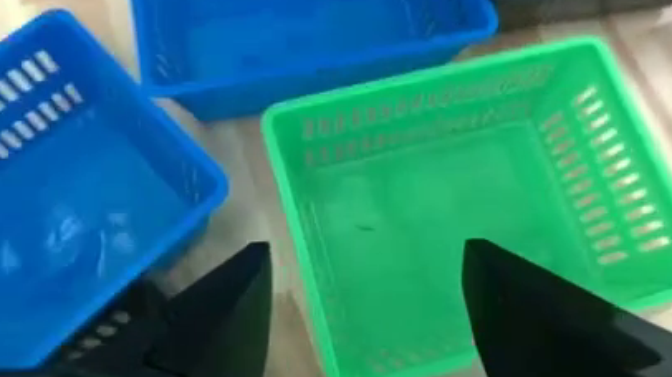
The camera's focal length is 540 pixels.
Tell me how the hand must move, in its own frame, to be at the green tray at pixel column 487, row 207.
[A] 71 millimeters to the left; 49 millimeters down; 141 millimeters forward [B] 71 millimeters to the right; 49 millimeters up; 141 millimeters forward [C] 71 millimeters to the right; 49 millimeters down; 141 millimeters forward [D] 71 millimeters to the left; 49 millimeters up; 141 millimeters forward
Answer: C
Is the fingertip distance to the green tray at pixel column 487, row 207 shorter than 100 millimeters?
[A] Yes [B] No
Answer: B
